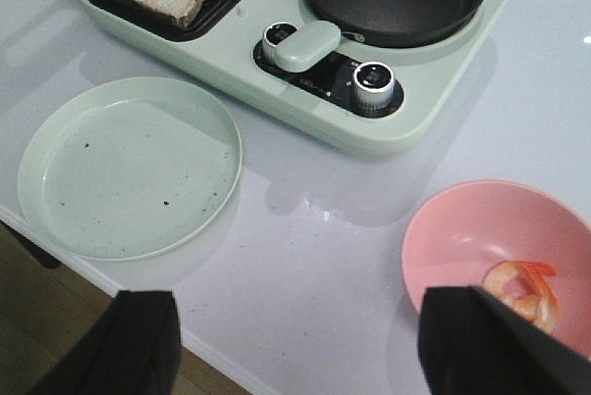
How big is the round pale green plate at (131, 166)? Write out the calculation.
Actual size ≈ 18.3 cm
Edge pixels: (19, 168), (239, 168)
Size in the image = 239 - 19 = 220 px
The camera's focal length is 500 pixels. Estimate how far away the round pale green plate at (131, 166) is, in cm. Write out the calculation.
Depth = focal length × actual size / size in the image = 500 × 18.3 / 220 = 41.6 cm
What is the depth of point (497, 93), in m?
0.477
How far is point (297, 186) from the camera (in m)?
0.428
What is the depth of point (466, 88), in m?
0.481
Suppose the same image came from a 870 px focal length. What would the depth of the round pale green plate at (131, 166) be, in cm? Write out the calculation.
Depth = focal length × actual size / size in the image = 870 × 18.3 / 220 = 72.4 cm
